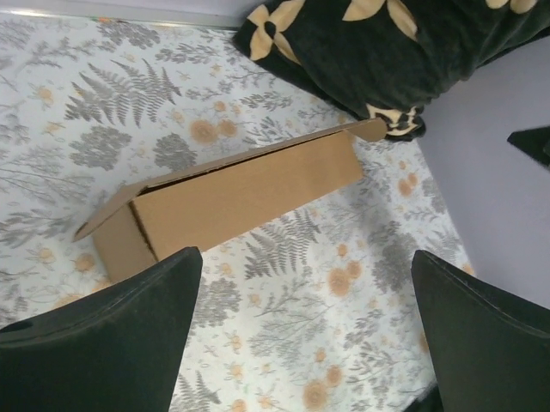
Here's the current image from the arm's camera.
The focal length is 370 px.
[INFO] the cloth near (98, 103) vs the box near (197, 206) nearest fingers: the box
